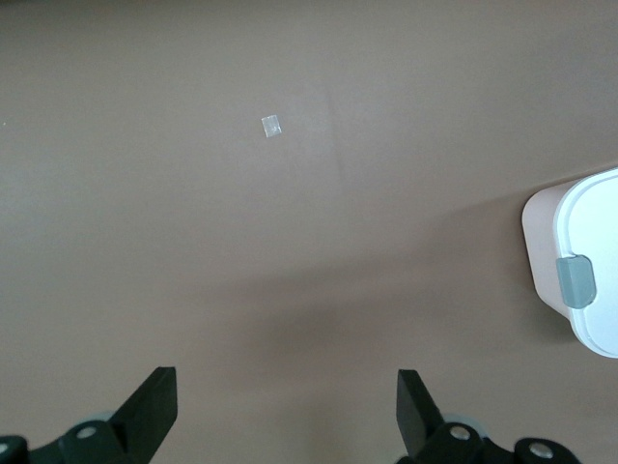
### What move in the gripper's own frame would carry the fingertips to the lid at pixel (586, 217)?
right by 336 mm, up by 60 mm, forward by 283 mm

